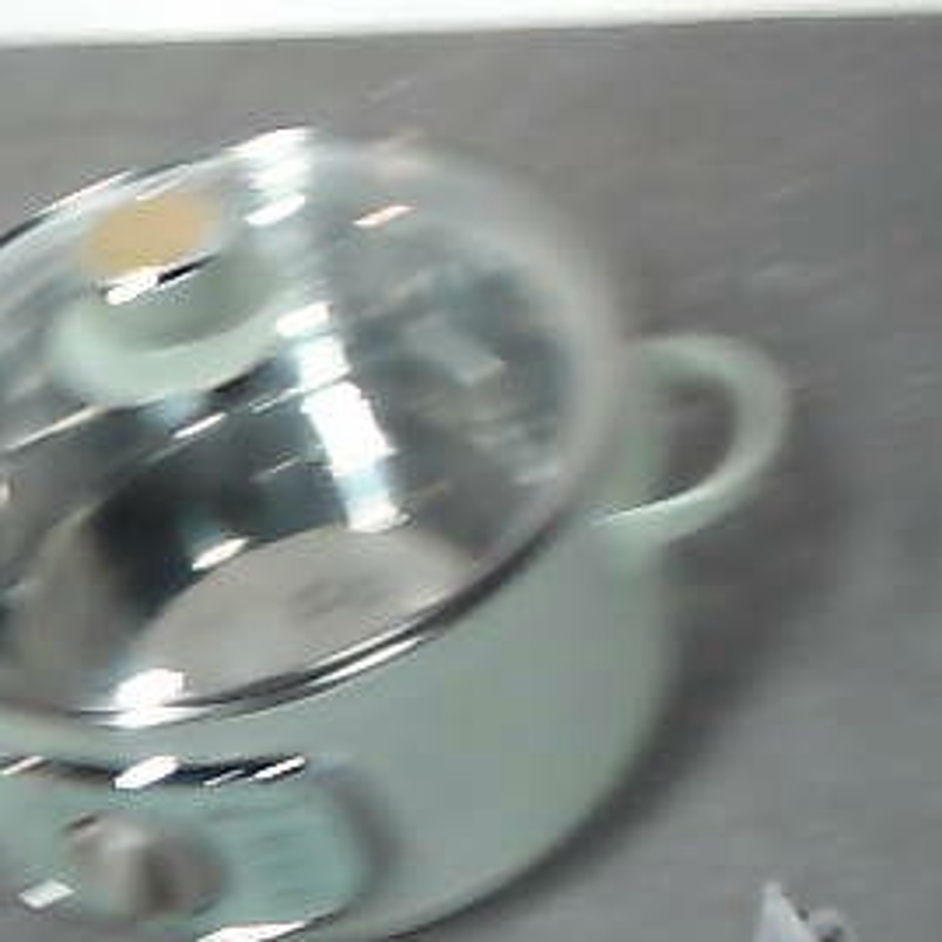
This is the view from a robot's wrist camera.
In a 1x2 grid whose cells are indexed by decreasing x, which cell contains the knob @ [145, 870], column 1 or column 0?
column 1
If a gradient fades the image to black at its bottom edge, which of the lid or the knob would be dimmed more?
the knob
